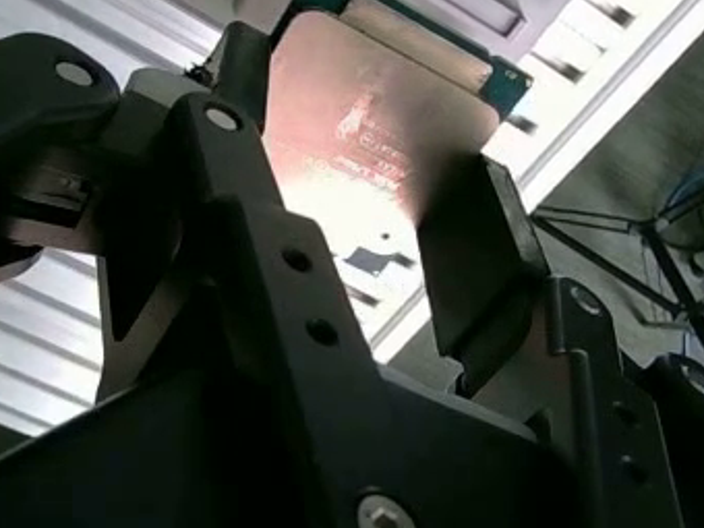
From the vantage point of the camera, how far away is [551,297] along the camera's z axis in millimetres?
118

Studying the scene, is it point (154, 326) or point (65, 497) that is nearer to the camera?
point (65, 497)

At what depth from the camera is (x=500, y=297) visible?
5.11 inches

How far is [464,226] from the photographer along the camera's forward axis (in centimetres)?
14.6

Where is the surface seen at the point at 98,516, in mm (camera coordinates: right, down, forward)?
(-19, 19, 62)

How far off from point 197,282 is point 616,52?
1.355ft

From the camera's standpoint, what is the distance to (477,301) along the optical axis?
13.3 cm

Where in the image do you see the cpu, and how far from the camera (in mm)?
(375, 114), 142 mm

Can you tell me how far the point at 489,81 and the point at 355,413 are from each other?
0.278ft

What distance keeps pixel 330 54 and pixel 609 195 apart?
1.483 meters

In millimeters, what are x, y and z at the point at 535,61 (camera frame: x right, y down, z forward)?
(101, -113, 454)

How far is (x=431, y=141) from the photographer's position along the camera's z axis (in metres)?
0.146

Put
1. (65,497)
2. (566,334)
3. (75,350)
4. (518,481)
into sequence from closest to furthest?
(65,497), (518,481), (566,334), (75,350)

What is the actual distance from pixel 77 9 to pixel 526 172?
0.276 m

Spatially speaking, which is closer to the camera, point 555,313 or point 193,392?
point 193,392

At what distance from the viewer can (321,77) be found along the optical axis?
13.7 centimetres

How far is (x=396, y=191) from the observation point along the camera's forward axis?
0.499 ft

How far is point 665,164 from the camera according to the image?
149.4cm
